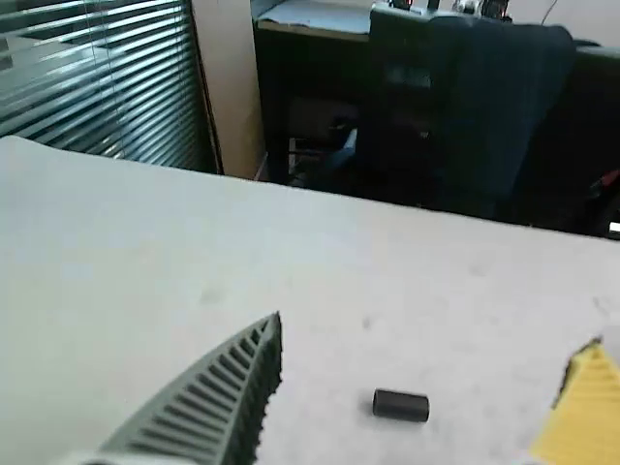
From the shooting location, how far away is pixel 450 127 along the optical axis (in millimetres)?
672

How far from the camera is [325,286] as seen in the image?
38.3 centimetres

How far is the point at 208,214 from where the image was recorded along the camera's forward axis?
0.474 metres

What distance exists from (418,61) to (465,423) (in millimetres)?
547

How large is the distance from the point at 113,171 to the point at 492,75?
52.3cm

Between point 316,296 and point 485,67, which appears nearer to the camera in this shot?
point 316,296

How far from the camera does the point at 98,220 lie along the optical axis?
46.6 centimetres

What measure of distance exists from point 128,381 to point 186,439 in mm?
256

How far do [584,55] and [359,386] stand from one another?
0.592m

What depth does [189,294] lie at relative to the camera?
14.84 inches

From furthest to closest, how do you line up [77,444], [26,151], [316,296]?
[26,151] → [316,296] → [77,444]

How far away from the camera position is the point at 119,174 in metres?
0.543

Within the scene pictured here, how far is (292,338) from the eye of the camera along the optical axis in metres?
0.336

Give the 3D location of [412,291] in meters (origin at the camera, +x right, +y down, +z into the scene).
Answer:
(0.087, 0.048, 0.377)

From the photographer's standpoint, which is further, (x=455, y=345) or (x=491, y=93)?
(x=491, y=93)

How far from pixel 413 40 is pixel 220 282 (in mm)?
486

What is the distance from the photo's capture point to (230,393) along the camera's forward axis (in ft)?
0.302

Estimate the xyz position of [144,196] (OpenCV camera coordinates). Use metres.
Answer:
(-0.192, -0.045, 0.505)

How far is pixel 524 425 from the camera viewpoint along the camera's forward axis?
28.0cm

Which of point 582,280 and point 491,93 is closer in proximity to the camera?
point 582,280

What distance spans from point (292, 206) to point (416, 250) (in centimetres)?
14.5

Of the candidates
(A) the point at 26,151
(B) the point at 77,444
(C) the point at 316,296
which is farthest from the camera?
(A) the point at 26,151

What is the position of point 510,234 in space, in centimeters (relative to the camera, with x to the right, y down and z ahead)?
(19.9, 0.0, 43.9)
